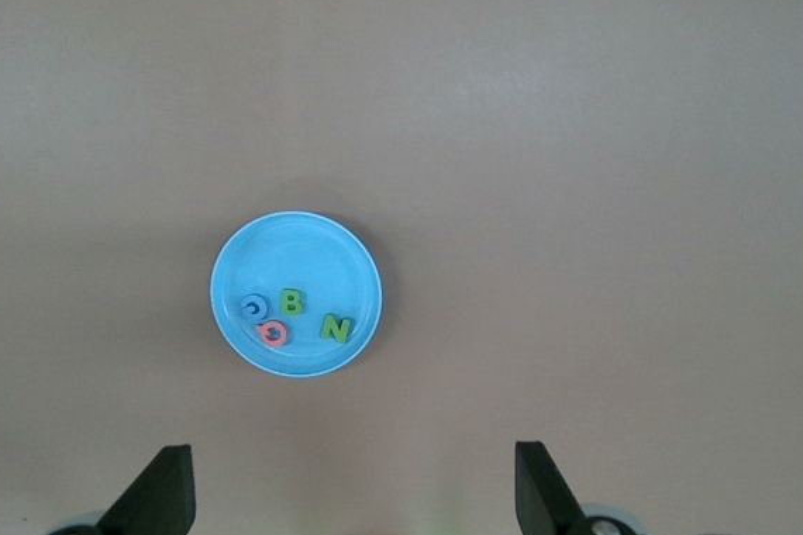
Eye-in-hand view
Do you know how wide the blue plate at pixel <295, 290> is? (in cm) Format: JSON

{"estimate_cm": 19.6}

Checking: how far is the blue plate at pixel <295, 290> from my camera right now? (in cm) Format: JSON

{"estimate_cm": 64.5}

